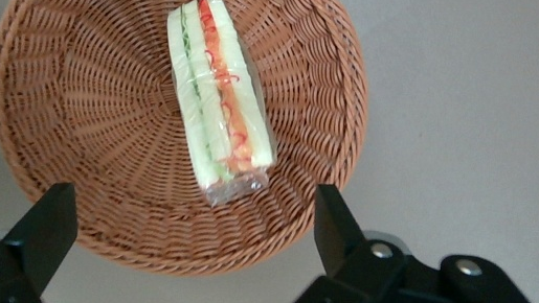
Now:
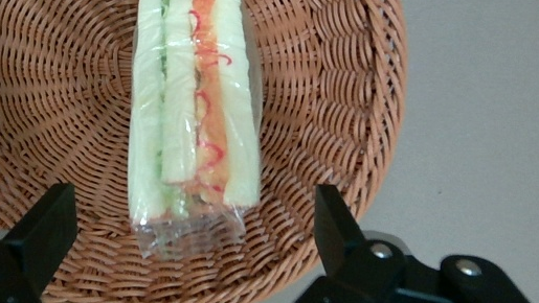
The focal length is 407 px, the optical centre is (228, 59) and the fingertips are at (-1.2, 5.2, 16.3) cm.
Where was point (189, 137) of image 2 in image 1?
[223, 132]
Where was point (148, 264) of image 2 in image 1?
[215, 232]
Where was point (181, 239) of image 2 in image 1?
[232, 196]
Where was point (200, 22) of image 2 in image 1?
[213, 57]
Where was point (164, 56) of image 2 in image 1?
[196, 85]
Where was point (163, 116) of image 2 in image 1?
[204, 122]
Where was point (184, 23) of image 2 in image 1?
[204, 60]
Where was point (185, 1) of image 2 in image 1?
[200, 44]
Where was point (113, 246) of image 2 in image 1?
[187, 225]
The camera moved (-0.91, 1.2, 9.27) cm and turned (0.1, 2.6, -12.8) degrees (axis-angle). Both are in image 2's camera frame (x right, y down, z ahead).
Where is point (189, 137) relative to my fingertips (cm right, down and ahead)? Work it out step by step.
Match in image 1: (223, 132)
Lens distortion: small
Corrected for the turn = (223, 132) rotated by (-0.1, -2.6, 12.8) degrees = (188, 128)
Shift in y = 128 - 137 = -9 px, too small to triangulate
Depth by eye ≈ 14.9 cm
Right of the camera = (x - centre x) × depth / focal length = (189 - 228) × 14.9 / 407 = -1.4 cm
Down from the camera = (y - centre y) × depth / focal length = (137 - 59) × 14.9 / 407 = 2.9 cm
Offset = (right, down, depth) - fingertips = (-1.4, 2.9, 14.9) - (-1.2, 5.2, 16.3) = (-0.2, -2.3, -1.4) cm
Would closing now pinch that exact spot? no
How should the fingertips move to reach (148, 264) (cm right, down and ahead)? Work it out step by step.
Match in image 1: (215, 232)
Lens distortion: small
Corrected for the turn = (215, 232) rotated by (-0.1, -2.6, 12.8) degrees = (158, 224)
Shift in y = 224 - 264 = -40 px
Pixels from centre = 224 - 59 = 165 px
Depth = (focal length × move down - pixels from centre × move ahead) / shift = (407 × 1.2 - 165 × 9.27) / (-40) = (488.4 - 1529.55) / (-40) = -1041.15 / (-40) = 26.0 cm
Right of the camera = (x - centre x) × depth / focal length = (148 - 228) × 26.0 / 407 = -5.1 cm
Down from the camera = (y - centre y) × depth / focal length = (264 - 59) × 26.0 / 407 = 13.1 cm
Offset = (right, down, depth) - fingertips = (-5.1, 13.1, 26.0) - (-1.2, 5.2, 16.3) = (-3.9, 7.9, 9.7) cm
Would closing now pinch that exact spot? no
